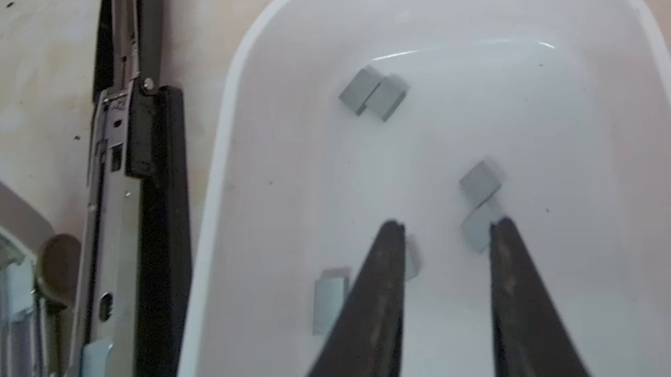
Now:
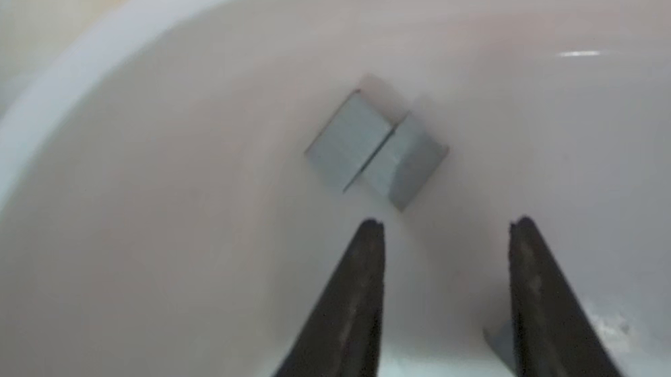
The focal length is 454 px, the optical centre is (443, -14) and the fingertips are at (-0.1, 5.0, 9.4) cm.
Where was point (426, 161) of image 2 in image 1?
[396, 96]
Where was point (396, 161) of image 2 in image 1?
[381, 98]
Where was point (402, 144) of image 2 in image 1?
[383, 89]
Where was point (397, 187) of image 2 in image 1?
[382, 110]
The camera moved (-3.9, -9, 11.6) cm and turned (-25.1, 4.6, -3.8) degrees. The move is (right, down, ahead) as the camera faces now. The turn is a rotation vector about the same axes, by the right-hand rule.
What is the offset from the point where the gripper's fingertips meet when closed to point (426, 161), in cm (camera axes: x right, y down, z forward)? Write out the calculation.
Same point in image 1: (396, 96)
Lens distortion: small
Corrected for the turn = (396, 96) rotated by (25.1, -4.6, 3.8) degrees = (358, -111)
Disparity in y = -111 - 161 = -272 px
Pixels from centre = -111 - (-14) = -97 px
Depth = (focal length * move down - pixels from centre * move ahead) / disparity = (454 * (-9) - (-97) * 11.6) / (-272) = (-4086 - (-1125.2)) / (-272) = -2960.8 / (-272) = 10.9 cm
Right of the camera: about -0.4 cm
Down from the camera: about 3.9 cm
From the fingertips = (right, down, depth) - fingertips = (-0.4, 3.9, 10.9) - (-0.1, 5.0, 9.4) = (-0.3, -1.1, 1.5) cm
Between the fingers? no
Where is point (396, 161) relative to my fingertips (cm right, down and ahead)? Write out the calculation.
Same point in image 1: (381, 98)
Lens distortion: small
Corrected for the turn = (381, 98) rotated by (25.1, -4.6, 3.8) degrees = (343, -110)
Disparity in y = -110 - 161 = -271 px
Pixels from centre = -110 - (-14) = -96 px
Depth = (focal length * move down - pixels from centre * move ahead) / disparity = (454 * (-9) - (-96) * 11.6) / (-271) = (-4086 - (-1113.6)) / (-271) = -2972.4 / (-271) = 11.0 cm
Right of the camera: about -1.1 cm
Down from the camera: about 4.0 cm
From the fingertips = (right, down, depth) - fingertips = (-1.1, 4.0, 11.0) - (-0.1, 5.0, 9.4) = (-1.0, -1.0, 1.6) cm
Between the fingers? no
